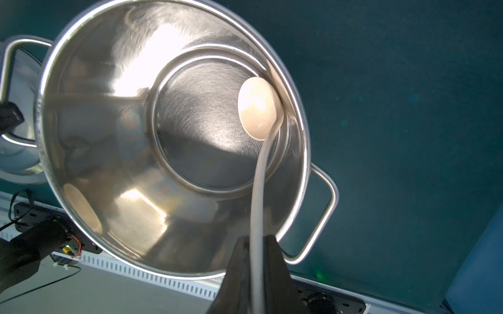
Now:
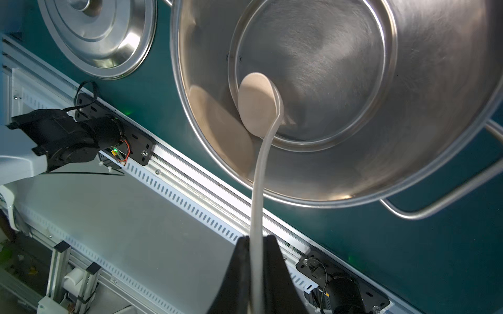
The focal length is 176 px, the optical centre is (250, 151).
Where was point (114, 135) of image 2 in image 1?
[59, 236]
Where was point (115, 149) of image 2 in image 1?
[67, 245]
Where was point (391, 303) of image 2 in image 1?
[367, 306]
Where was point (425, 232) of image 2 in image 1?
[369, 232]
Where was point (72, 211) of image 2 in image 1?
out of view
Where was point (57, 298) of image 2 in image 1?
out of view
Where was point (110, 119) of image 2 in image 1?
[51, 221]
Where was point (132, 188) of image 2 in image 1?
[95, 278]
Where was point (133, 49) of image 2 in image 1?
hidden
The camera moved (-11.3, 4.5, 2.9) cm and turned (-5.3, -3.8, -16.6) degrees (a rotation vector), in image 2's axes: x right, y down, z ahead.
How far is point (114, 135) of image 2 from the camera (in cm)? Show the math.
In image 1: (59, 236)
Lens distortion: small, but non-square pixels can throw off triangulation
Estimated depth: about 37.9 cm
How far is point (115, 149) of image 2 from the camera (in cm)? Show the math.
In image 1: (67, 245)
Lens distortion: small, but non-square pixels can throw off triangulation
Estimated depth: about 42.3 cm
